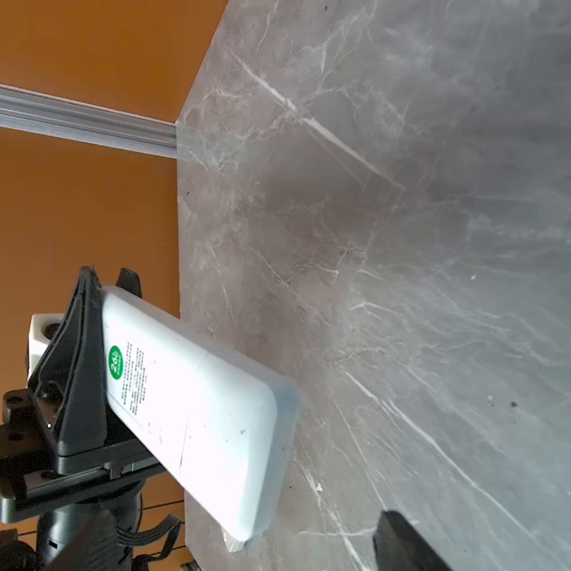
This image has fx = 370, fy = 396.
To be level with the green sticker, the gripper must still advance 9cm.
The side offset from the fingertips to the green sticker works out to 6cm left.
